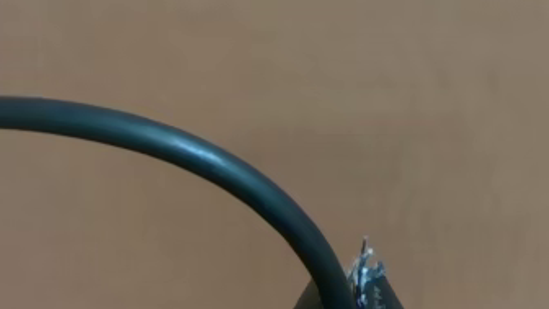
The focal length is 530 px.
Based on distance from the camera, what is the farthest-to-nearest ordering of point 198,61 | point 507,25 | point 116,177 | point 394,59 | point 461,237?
point 116,177, point 461,237, point 198,61, point 394,59, point 507,25

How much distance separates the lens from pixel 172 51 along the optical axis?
0.306 m

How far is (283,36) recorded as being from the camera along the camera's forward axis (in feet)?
0.933

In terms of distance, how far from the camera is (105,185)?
1.254ft

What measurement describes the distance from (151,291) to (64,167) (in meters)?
0.127

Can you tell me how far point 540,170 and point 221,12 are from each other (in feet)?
0.677

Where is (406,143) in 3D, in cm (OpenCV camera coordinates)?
(7.8, -0.7, 30.9)

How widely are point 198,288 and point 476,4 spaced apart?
30.0 centimetres

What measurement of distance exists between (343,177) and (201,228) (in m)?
0.114

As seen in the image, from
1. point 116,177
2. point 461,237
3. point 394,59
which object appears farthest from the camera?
point 116,177

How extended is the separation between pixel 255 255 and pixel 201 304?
7.9cm

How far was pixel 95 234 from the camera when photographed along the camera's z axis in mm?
416

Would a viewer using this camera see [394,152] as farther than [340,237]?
No

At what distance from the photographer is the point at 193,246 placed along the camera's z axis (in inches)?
15.89

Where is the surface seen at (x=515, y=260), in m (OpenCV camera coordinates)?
(0.165, 0.073, 0.350)

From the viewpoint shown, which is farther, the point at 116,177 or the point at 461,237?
the point at 116,177

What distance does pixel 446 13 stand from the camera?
0.255 meters

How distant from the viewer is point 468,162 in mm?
308

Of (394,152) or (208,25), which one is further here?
(394,152)

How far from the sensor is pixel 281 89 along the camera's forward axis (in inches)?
12.02

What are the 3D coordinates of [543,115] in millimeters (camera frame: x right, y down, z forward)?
(150, -21, 278)

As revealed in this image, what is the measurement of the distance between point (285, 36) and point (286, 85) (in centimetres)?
3.1

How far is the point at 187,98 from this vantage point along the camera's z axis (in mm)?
324
